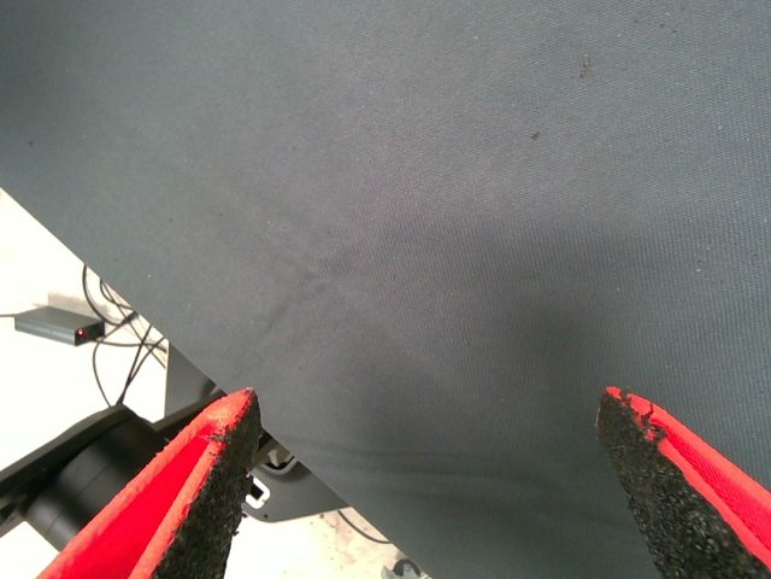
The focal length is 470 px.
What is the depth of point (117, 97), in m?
0.18
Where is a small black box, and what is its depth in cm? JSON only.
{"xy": [54, 327], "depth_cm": 153.2}
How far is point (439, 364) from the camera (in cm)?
17.0
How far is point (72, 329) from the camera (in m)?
1.53
